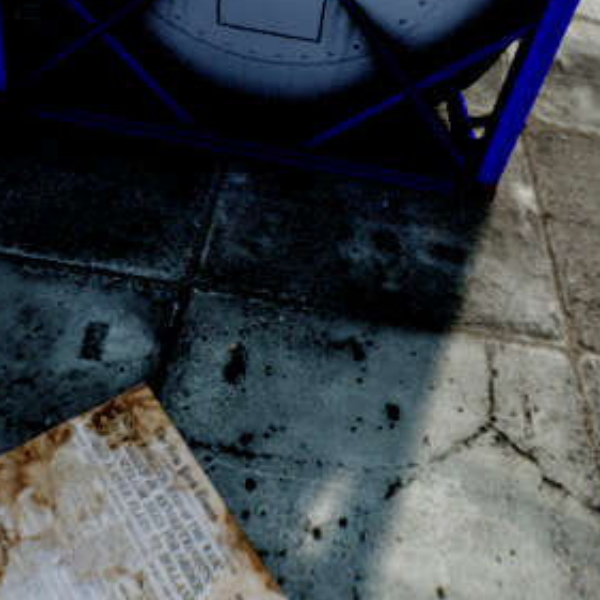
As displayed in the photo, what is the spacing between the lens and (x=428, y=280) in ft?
11.5

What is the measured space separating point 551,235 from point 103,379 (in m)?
2.53

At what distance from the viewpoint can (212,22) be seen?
3.33 metres

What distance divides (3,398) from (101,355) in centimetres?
38

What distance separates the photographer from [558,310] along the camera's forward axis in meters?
3.50

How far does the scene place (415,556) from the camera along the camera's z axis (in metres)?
2.64

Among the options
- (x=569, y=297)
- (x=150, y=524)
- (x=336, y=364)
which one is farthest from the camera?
(x=569, y=297)

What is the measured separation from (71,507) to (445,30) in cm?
267

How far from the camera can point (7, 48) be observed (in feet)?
11.8

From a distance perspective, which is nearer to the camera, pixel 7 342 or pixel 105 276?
pixel 7 342

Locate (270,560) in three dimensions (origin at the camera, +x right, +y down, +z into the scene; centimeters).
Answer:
(-9, 88, 257)

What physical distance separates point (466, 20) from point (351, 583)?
2.57 m

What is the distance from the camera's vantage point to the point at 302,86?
366 centimetres

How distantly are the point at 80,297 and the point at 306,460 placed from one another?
1.23 metres

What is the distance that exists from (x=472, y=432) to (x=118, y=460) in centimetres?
143

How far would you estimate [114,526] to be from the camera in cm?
257

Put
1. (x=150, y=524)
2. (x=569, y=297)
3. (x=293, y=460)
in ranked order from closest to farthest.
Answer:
(x=150, y=524) → (x=293, y=460) → (x=569, y=297)

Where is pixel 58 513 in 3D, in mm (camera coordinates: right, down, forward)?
(-817, 704, 2571)

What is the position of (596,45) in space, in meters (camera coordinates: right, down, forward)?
(2.61, -2.23, 5.54)

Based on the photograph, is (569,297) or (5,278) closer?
(5,278)

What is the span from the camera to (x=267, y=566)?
100 inches

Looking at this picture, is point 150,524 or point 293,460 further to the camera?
point 293,460

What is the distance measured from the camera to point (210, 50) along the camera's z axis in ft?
11.5
